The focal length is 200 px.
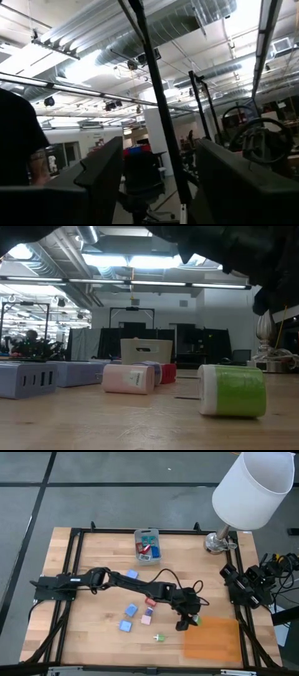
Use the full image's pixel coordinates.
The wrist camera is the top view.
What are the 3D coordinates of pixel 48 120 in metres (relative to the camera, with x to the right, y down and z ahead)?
(-2.534, 0.211, 4.984)

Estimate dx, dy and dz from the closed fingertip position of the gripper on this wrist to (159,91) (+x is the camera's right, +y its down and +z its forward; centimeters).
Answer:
(3.4, -10.4, 75.4)

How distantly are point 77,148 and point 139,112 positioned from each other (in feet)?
6.252

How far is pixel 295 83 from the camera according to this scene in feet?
18.360

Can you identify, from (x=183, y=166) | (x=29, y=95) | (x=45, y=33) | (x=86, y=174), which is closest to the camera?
(x=86, y=174)

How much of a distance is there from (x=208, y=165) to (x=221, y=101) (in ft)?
19.249

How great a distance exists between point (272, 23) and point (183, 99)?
3.268 meters

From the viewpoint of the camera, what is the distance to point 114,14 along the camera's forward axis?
7.445 feet

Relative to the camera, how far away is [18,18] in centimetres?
256.0

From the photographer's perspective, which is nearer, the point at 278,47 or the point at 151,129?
the point at 278,47

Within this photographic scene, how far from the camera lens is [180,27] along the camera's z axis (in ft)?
8.897

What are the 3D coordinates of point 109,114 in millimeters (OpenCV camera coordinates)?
(-1090, 74, 5442)

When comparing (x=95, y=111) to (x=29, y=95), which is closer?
(x=29, y=95)

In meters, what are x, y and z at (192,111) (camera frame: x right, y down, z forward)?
(1.144, -0.010, 5.503)

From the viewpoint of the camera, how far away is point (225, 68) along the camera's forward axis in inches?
194.87

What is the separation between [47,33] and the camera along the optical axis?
2373mm

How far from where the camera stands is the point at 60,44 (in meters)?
2.605

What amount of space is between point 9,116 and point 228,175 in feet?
2.904

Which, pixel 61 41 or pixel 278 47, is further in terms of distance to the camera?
pixel 278 47

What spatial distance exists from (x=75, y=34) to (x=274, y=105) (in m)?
5.365

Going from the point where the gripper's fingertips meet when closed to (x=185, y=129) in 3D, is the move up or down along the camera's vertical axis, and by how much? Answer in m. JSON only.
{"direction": "down", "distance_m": 0.425}

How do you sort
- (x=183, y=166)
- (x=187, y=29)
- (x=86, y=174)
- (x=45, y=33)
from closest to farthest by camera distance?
(x=86, y=174) → (x=183, y=166) → (x=45, y=33) → (x=187, y=29)

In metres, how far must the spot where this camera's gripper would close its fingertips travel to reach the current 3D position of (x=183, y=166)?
0.747

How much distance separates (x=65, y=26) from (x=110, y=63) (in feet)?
3.580

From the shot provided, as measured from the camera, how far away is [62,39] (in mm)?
2519

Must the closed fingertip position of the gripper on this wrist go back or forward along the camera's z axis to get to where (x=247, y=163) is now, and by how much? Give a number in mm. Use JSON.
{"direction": "back", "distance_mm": 34}

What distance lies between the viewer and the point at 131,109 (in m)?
5.635
